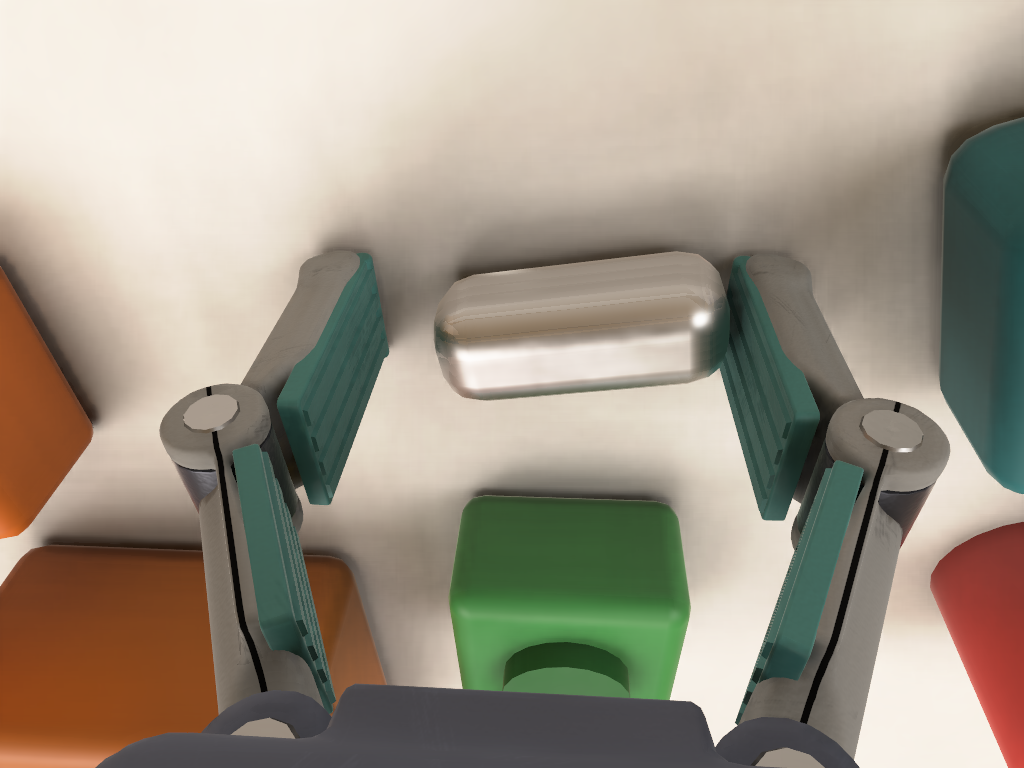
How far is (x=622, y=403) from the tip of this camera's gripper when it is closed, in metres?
0.033

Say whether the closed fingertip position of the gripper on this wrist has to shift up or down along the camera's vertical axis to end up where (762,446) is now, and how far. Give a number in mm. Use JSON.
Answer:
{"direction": "down", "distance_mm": 20}

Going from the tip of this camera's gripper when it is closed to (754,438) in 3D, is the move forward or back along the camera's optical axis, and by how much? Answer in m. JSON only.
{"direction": "back", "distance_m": 0.019}

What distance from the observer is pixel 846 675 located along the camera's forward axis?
0.077 m

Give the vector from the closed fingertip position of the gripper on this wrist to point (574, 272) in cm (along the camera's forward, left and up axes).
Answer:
(-0.8, -0.4, 1.0)

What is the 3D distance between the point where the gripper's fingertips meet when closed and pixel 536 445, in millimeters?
42

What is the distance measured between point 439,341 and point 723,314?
0.050m

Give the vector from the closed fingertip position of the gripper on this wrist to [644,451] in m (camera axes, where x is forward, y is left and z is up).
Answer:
(0.033, -0.025, -0.026)

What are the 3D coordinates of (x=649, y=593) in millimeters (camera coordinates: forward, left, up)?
(156, -30, -46)

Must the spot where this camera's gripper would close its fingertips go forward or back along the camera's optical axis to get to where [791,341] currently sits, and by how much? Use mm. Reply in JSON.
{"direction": "back", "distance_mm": 25}

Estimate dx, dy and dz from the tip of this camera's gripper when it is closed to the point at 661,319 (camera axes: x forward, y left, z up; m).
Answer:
(-0.017, -0.018, 0.001)

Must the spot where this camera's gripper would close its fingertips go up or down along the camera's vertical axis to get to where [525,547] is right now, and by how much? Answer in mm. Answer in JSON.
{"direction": "down", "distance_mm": 48}

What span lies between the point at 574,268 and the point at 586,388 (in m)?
0.022

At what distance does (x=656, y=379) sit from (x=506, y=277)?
0.033 m

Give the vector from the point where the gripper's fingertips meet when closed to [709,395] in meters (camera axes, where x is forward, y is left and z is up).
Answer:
(0.020, -0.037, -0.012)

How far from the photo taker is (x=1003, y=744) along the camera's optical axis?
16.0cm

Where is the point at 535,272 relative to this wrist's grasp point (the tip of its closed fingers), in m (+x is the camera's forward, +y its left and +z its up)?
(-0.006, 0.003, 0.011)

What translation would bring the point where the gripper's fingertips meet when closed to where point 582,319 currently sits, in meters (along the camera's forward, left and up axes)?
(-0.015, -0.005, 0.001)

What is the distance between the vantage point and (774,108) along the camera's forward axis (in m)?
0.115

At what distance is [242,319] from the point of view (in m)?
0.151
